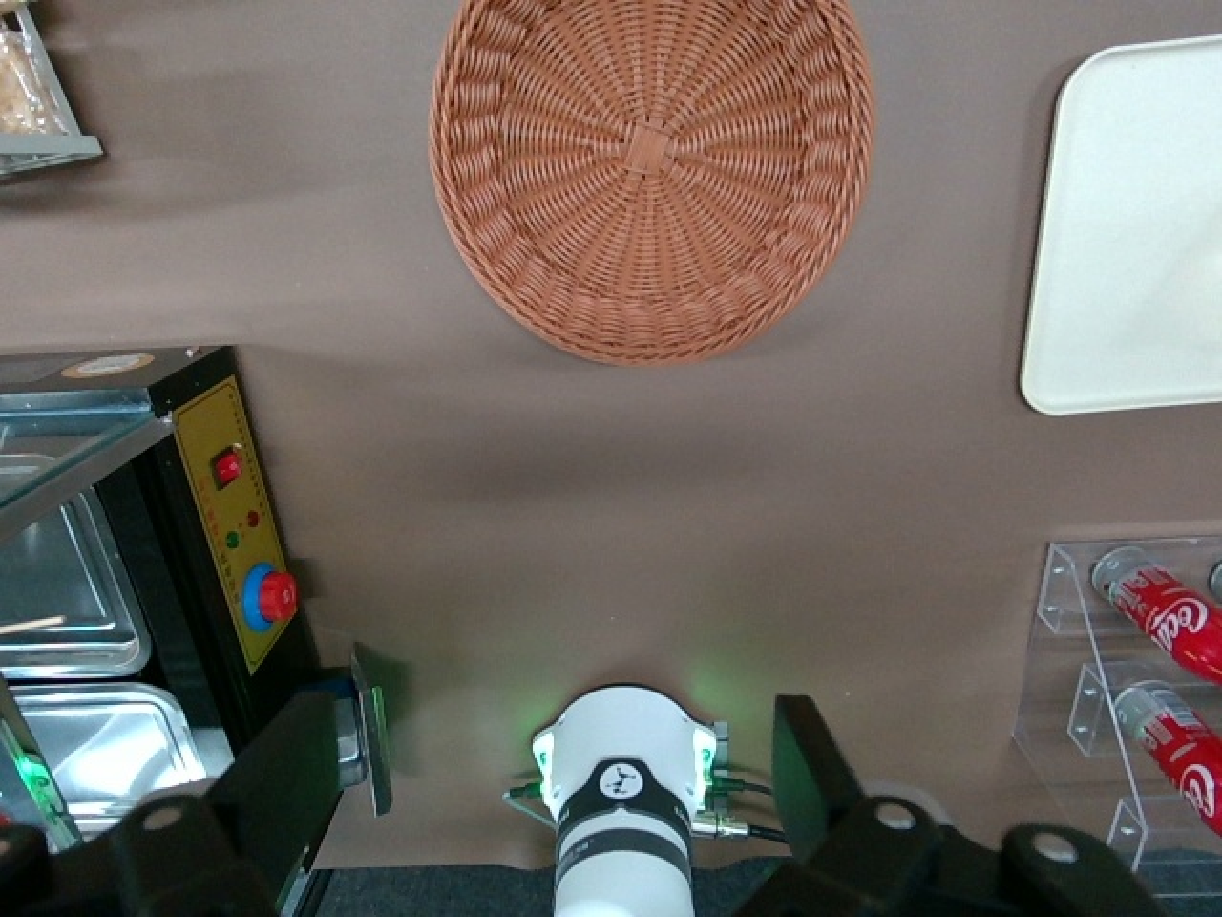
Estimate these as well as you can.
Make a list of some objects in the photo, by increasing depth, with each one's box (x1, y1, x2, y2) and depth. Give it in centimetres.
round wicker basket: [430, 0, 873, 365]; 53.8 cm
metal tray: [0, 455, 151, 678]; 55.0 cm
white rectangular tray: [1022, 36, 1222, 415]; 57.3 cm
red soda can: [1090, 546, 1222, 684]; 58.1 cm
red soda can: [1115, 682, 1222, 835]; 58.4 cm
metal tray: [11, 682, 206, 835]; 62.2 cm
clear acrylic rack: [1014, 537, 1222, 900]; 71.5 cm

